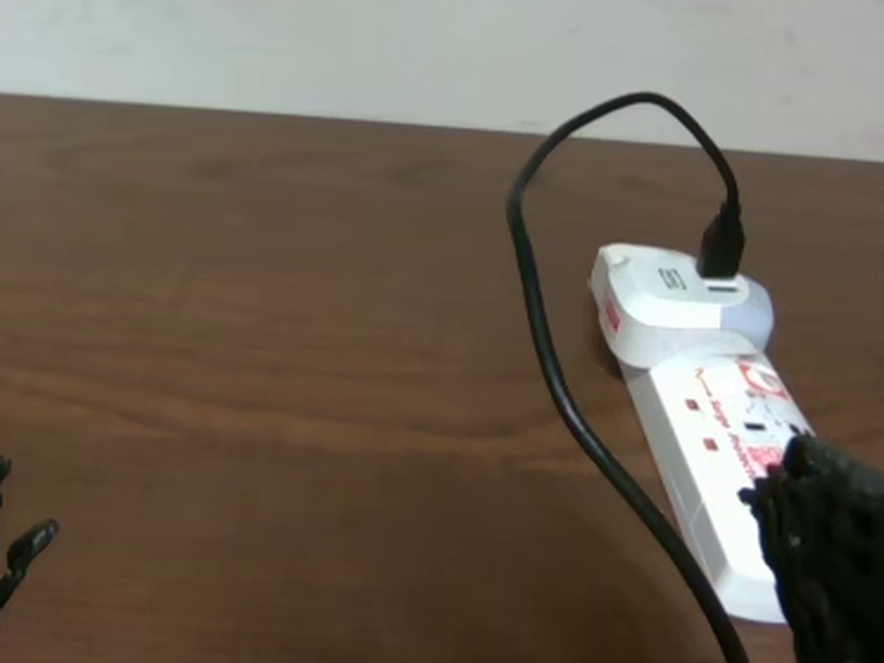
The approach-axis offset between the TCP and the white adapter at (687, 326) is two hundred thirteen millimetres.
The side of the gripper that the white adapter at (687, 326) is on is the right.
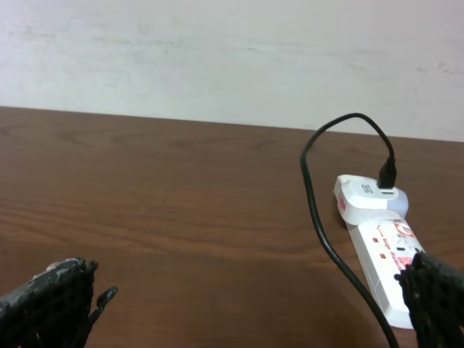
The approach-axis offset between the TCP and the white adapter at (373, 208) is two hundred thirteen millimetres.
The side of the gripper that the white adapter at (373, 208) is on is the right.
